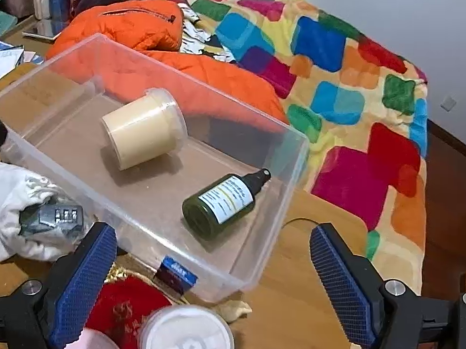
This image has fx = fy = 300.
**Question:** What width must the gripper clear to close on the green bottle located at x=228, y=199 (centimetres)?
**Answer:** Best guess: 3.7 cm.

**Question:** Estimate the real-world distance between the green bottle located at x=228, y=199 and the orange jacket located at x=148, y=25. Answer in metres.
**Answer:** I get 0.321 m.

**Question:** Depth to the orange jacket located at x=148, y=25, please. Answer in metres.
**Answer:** Looks like 0.423 m.

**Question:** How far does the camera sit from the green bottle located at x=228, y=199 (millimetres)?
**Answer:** That's 233 mm.

